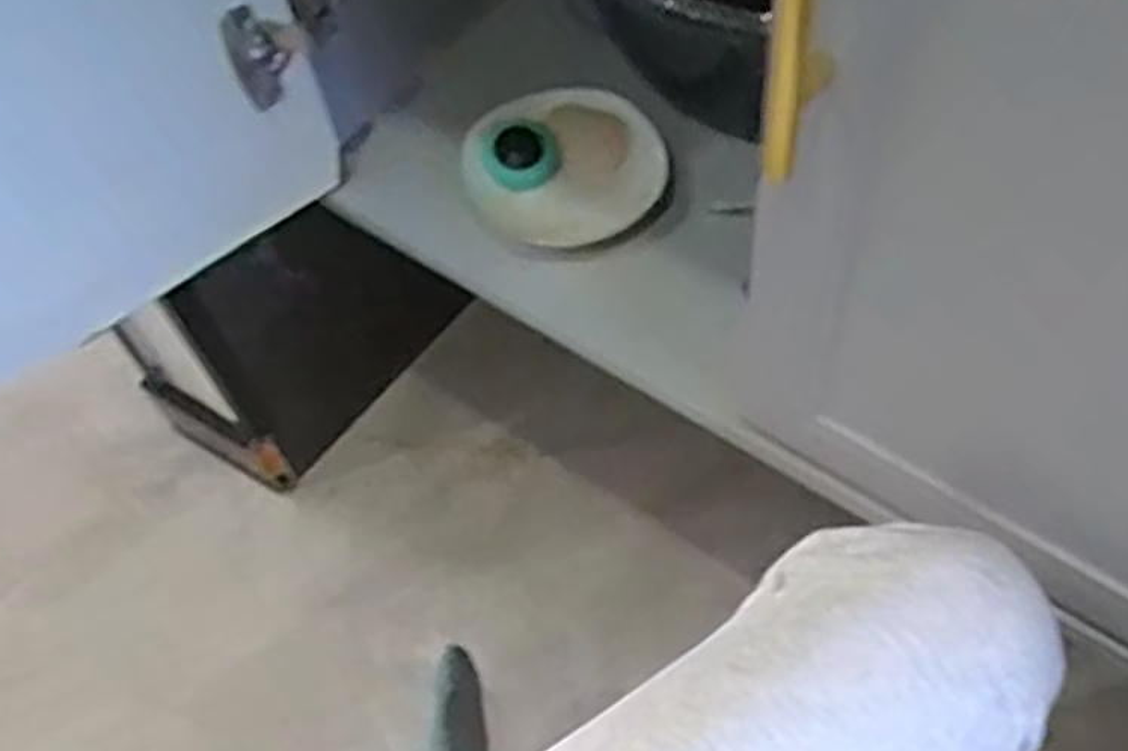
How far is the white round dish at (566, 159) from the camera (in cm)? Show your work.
Edges: (461, 169), (672, 169)
True size ≈ 12.9 cm
Size in pixels = 672 - 461 = 211 px
Focal length ≈ 1090 px
Distance = focal length × true size / size in pixels = 1090 × 12.9 / 211 = 66.6 cm
